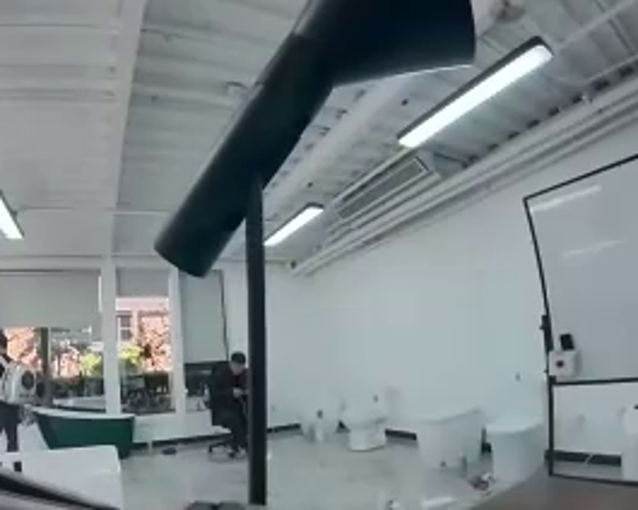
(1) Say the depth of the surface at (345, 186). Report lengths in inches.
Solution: It's 165.3 in away.
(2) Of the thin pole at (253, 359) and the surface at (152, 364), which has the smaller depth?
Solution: The thin pole at (253, 359).
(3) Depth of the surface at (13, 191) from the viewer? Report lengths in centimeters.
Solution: 283.0 cm, roughly.
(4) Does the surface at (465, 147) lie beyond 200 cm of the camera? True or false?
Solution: True.
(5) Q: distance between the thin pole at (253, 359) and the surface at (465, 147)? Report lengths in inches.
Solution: roughly 157.5 in
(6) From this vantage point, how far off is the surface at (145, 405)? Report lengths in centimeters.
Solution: Somewhere near 391.6 cm.
